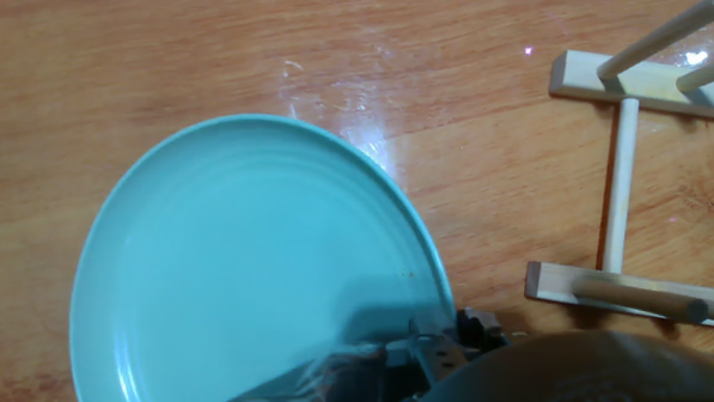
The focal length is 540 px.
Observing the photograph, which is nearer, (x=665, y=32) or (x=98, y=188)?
(x=665, y=32)

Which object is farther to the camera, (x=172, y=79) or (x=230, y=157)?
(x=172, y=79)

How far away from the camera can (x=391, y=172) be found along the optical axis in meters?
0.297

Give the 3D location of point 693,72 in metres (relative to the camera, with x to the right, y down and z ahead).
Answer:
(0.168, -0.064, 0.271)

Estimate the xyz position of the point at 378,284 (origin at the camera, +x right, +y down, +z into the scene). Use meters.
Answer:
(0.010, 0.037, 0.239)

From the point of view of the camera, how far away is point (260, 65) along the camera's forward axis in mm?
300

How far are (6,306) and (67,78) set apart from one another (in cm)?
12.7

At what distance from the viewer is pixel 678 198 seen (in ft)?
0.976

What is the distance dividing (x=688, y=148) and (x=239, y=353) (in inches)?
10.28

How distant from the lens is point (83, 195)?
29.4 cm

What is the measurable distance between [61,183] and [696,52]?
0.357 metres

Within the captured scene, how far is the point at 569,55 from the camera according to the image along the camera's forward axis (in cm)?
28.2

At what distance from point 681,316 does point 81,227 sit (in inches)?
11.07

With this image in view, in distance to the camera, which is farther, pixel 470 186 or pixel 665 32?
pixel 470 186

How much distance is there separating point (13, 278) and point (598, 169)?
32.1 centimetres

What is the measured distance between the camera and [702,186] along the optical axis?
0.298 metres

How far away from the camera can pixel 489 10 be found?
303 millimetres

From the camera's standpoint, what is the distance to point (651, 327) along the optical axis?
0.292 metres

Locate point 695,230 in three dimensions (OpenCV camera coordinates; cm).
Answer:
(18.5, 1.6, 29.7)

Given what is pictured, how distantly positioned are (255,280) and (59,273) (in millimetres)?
121

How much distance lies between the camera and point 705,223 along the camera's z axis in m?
0.297
